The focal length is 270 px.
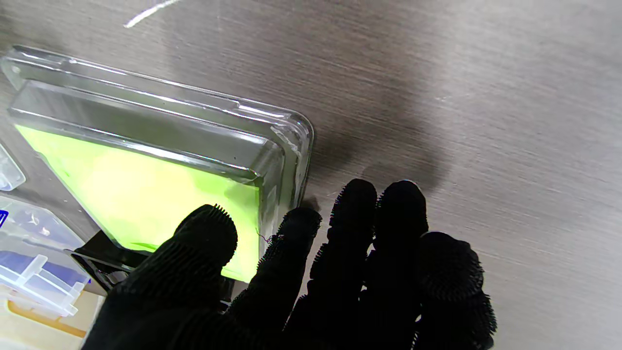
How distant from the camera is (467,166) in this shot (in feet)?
0.381

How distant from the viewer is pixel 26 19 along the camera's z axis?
4.19 inches

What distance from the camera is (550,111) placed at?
0.299 ft

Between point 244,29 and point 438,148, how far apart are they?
0.293 ft

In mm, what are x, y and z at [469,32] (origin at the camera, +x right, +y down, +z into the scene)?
(50, -46, 79)

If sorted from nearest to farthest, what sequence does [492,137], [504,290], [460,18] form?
[460,18], [492,137], [504,290]

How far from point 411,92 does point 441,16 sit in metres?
0.025

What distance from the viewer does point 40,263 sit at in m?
0.240

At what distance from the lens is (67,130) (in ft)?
0.385

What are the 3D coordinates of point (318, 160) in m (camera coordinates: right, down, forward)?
(0.007, -0.013, 0.132)

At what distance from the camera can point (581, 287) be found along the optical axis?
0.548ft

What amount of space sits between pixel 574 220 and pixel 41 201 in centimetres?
39.3

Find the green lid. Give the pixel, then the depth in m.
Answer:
[146, 184], 0.136 m

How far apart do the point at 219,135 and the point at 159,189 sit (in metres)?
0.047

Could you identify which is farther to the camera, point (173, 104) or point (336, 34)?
point (173, 104)

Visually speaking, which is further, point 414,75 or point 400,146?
point 400,146

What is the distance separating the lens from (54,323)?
1.541 ft

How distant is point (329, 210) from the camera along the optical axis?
0.530 ft
